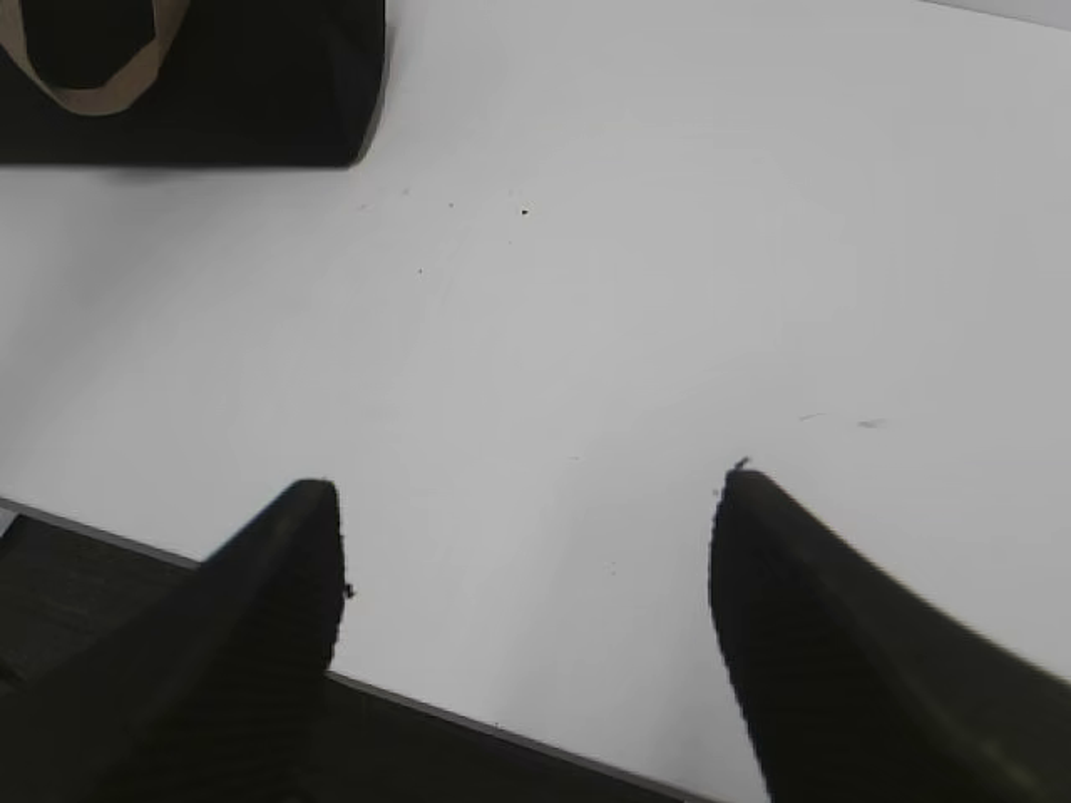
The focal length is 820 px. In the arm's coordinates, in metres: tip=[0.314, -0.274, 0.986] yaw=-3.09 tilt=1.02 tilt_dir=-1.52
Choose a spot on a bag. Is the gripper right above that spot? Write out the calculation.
Bag: at (193, 86)
Spot straight below the gripper: (519, 770)
Error right in the image ≈ -0.178 m
Error up in the image ≈ 0.338 m
Image right, in the arm's axes = (cos(yaw), sin(yaw)) = (cos(-3.09), sin(-3.09)) = (-0.999, -0.052)
Image up, in the arm's axes = (-sin(yaw), cos(yaw)) = (0.052, -0.999)
Move = error right × image right + error up × image up = -0.178 × (-0.999, -0.052) + 0.338 × (0.052, -0.999) = (0.195, -0.328) m
Target = tip + move = (0.314, -0.274) + (0.195, -0.328) = (0.509, -0.602) m
Distance to move = √(0.195² + (-0.328)²) = 0.382 m
Lined up (within 0.02 m)? 0.382 ≥ 0.02, so no
